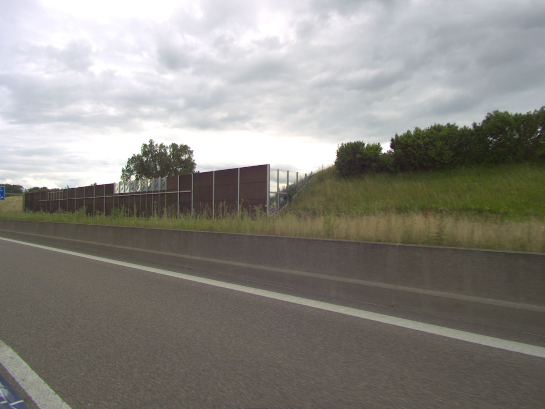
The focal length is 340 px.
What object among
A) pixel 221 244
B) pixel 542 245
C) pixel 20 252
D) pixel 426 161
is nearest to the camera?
pixel 542 245

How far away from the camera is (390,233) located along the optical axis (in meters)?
5.89

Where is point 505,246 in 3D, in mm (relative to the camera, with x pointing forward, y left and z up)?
(4937, -3277, -575)

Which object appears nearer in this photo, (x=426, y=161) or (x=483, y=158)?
(x=483, y=158)

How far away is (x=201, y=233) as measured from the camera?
8.13 metres

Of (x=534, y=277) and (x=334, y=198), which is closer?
(x=534, y=277)

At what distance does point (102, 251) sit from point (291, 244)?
7746mm

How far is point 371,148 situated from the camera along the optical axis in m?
43.7

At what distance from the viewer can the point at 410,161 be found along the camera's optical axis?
39951 millimetres

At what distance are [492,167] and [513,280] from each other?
36135 mm

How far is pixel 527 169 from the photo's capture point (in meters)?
32.3

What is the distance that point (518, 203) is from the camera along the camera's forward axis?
28626 millimetres

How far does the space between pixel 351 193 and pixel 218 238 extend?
1353 inches

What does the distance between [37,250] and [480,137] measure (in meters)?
38.2

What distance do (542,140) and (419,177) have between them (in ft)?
35.2

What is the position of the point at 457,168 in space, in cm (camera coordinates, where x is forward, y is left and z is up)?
(3696, -1963, 374)

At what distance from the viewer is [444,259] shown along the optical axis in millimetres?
4818

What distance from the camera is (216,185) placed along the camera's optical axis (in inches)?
1801

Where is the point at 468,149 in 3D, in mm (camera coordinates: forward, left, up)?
(36054, -20288, 5587)

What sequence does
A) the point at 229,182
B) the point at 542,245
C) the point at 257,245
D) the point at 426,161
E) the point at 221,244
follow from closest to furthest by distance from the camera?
1. the point at 542,245
2. the point at 257,245
3. the point at 221,244
4. the point at 426,161
5. the point at 229,182

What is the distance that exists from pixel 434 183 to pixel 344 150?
13.5 metres

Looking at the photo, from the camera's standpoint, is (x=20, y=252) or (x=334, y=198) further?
(x=334, y=198)

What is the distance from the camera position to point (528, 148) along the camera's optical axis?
1302 inches
